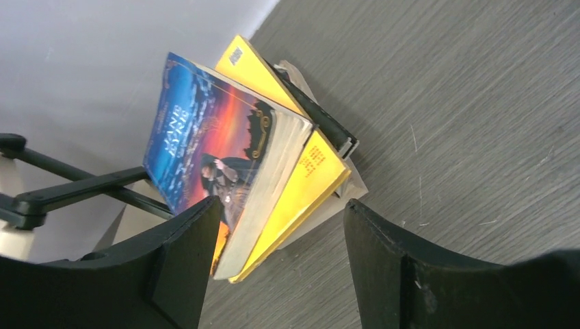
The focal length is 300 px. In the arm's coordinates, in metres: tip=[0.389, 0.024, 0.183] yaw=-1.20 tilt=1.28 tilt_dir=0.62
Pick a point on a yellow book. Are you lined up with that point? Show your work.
Yellow book: at (321, 173)
Going straight down, the gripper lands at: (399, 230)
Offset right in the picture ≈ -0.017 m
Offset up in the picture ≈ 0.034 m
Picture right, in the arm's axes = (cos(yaw), sin(yaw)) = (cos(-1.20), sin(-1.20)) = (0.362, -0.932)
Picture up, in the arm's axes = (-sin(yaw), cos(yaw)) = (0.932, 0.362)
Move = offset right × picture right + offset up × picture up = -0.017 × (0.362, -0.932) + 0.034 × (0.932, 0.362) = (0.026, 0.028) m
New position = tip + move = (0.389, 0.024) + (0.026, 0.028) = (0.415, 0.052) m
Distance to move = √(0.026² + 0.028²) = 0.038 m
Lined up (within 0.02 m)? 0.038 ≥ 0.02, so no
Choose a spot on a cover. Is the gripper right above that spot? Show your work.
Cover: at (210, 135)
Going straight down, the gripper lands at: (399, 230)
Offset right in the picture ≈ -0.111 m
Offset up in the picture ≈ 0.081 m
Picture right, in the arm's axes = (cos(yaw), sin(yaw)) = (cos(-1.20), sin(-1.20)) = (0.362, -0.932)
Picture up, in the arm's axes = (-sin(yaw), cos(yaw)) = (0.932, 0.362)
Move = offset right × picture right + offset up × picture up = -0.111 × (0.362, -0.932) + 0.081 × (0.932, 0.362) = (0.035, 0.133) m
New position = tip + move = (0.389, 0.024) + (0.035, 0.133) = (0.424, 0.157) m
Distance to move = √(0.035² + 0.133²) = 0.138 m
Lined up (within 0.02 m)? 0.138 ≥ 0.02, so no
